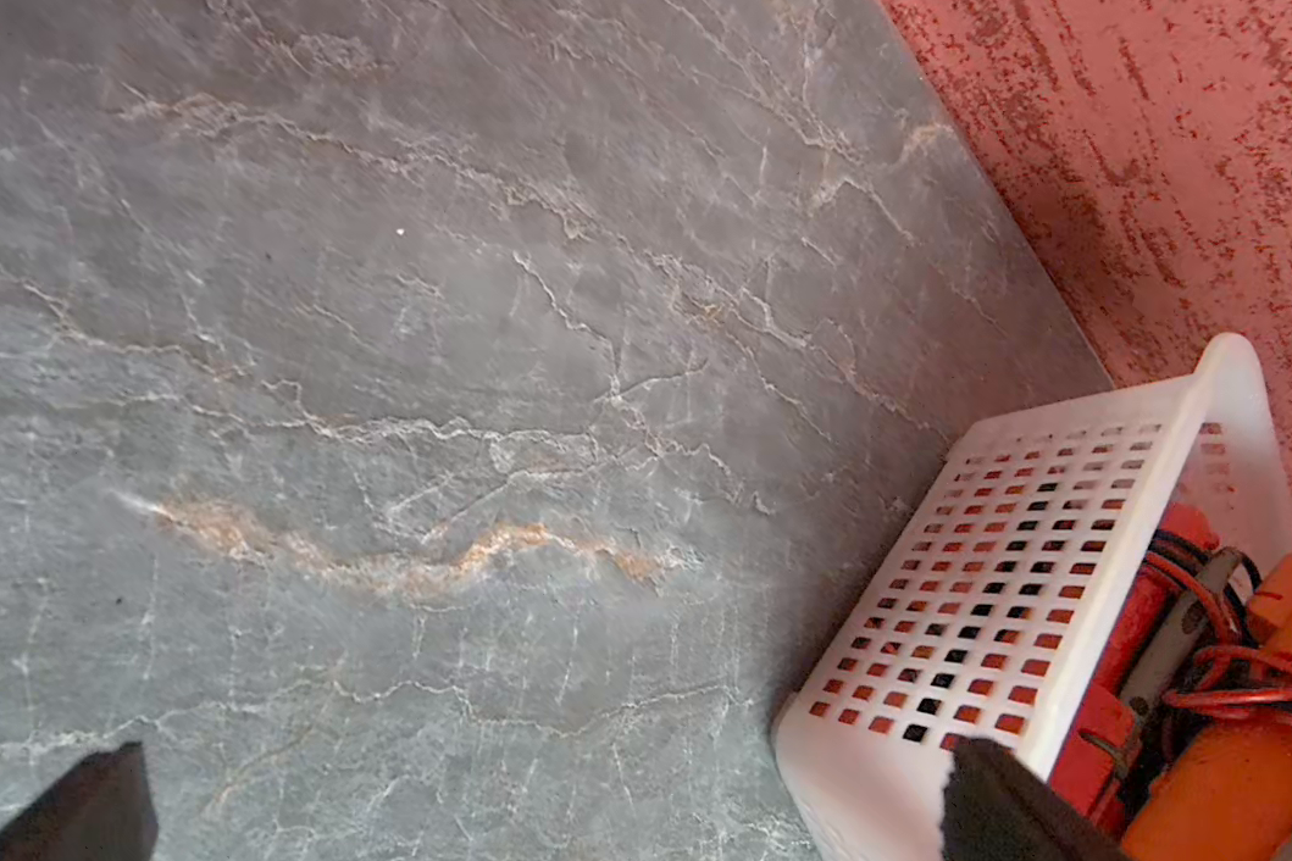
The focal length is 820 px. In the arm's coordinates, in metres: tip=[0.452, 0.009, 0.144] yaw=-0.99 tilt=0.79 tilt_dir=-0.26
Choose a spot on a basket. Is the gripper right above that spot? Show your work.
Basket: at (1013, 595)
Where the gripper would land: (222, 554)
Offset right in the image ≈ 0.245 m
Offset up in the image ≈ -0.037 m
Image right, in the arm's axes = (cos(yaw), sin(yaw)) = (cos(-0.99), sin(-0.99)) = (0.549, -0.836)
Image up, in the arm's axes = (-sin(yaw), cos(yaw)) = (0.836, 0.549)
Move = offset right × image right + offset up × image up = 0.245 × (0.549, -0.836) + (-0.037) × (0.836, 0.549) = (0.104, -0.225) m
Goal = tip + move = (0.452, 0.009) + (0.104, -0.225) = (0.556, -0.216) m
Length of the move = √(0.104² + (-0.225)²) = 0.248 m
Lined up (within 0.02 m)? 0.248 ≥ 0.02, so no
